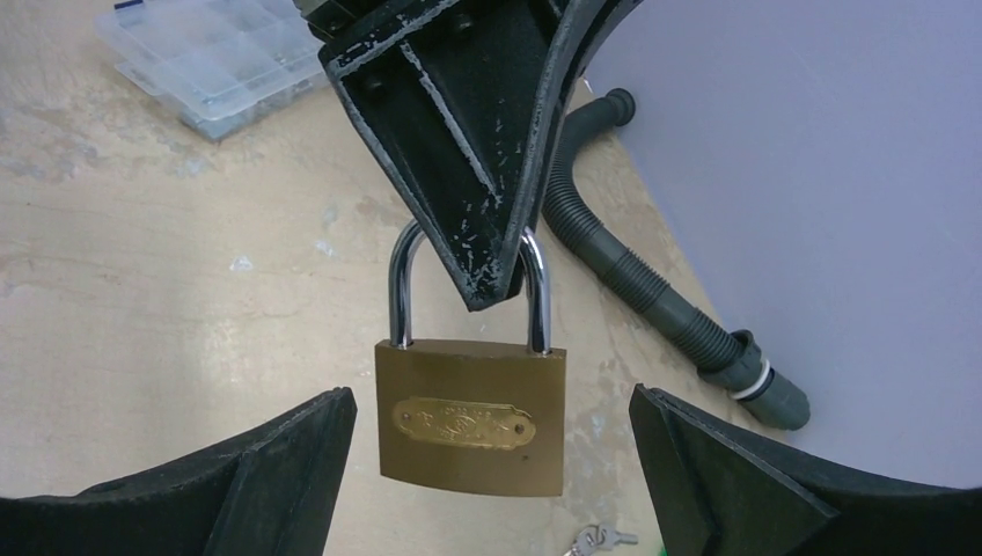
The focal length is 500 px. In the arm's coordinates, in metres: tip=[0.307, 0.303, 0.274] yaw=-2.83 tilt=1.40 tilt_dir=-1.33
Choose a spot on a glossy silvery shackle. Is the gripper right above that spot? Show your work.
Glossy silvery shackle: at (410, 238)
Where the gripper would land: (460, 438)
Error right in the picture ~ -0.030 m
Error up in the picture ~ 0.055 m
Picture right, in the arm's axes = (cos(yaw), sin(yaw)) = (cos(-2.83), sin(-2.83)) = (-0.952, -0.307)
Picture up, in the arm's axes = (-sin(yaw), cos(yaw)) = (0.307, -0.952)
Move = error right * picture right + error up * picture up = -0.030 * (-0.952, -0.307) + 0.055 * (0.307, -0.952) = (0.045, -0.043) m
New position = tip + move = (0.307, 0.303) + (0.045, -0.043) = (0.352, 0.260) m
Length of the move = sqrt(0.045**2 + (-0.043)**2) = 0.062 m
Lined up (within 0.02 m)? 0.062 >= 0.02, so no
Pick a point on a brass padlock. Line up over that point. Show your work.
Brass padlock: at (471, 394)
Where the gripper would land: (460, 438)
Error right in the picture ~ 0.001 m
Error up in the picture ~ 0.011 m
Picture right, in the arm's axes = (cos(yaw), sin(yaw)) = (cos(-2.83), sin(-2.83)) = (-0.952, -0.307)
Picture up, in the arm's axes = (-sin(yaw), cos(yaw)) = (0.307, -0.952)
Move = error right * picture right + error up * picture up = 0.001 * (-0.952, -0.307) + 0.011 * (0.307, -0.952) = (0.002, -0.011) m
New position = tip + move = (0.307, 0.303) + (0.002, -0.011) = (0.309, 0.292) m
Length of the move = sqrt(0.002**2 + (-0.011)**2) = 0.011 m
Already lined up (within 0.02 m)? 0.011 < 0.02, so yes
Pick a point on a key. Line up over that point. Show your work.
Key: at (612, 532)
Where the gripper would land: (460, 438)
Error right in the picture ~ 0.217 m
Error up in the picture ~ 0.027 m, ignoring height (the point only appears below the landing spot because of the viewpoint)
Picture right, in the arm's axes = (cos(yaw), sin(yaw)) = (cos(-2.83), sin(-2.83)) = (-0.952, -0.307)
Picture up, in the arm's axes = (-sin(yaw), cos(yaw)) = (0.307, -0.952)
Move = error right * picture right + error up * picture up = 0.217 * (-0.952, -0.307) + 0.027 * (0.307, -0.952) = (-0.198, -0.092) m
New position = tip + move = (0.307, 0.303) + (-0.198, -0.092) = (0.109, 0.211) m
Length of the move = sqrt((-0.198)**2 + (-0.092)**2) = 0.218 m
Already lined up (within 0.02 m)? 0.218 >= 0.02, so no
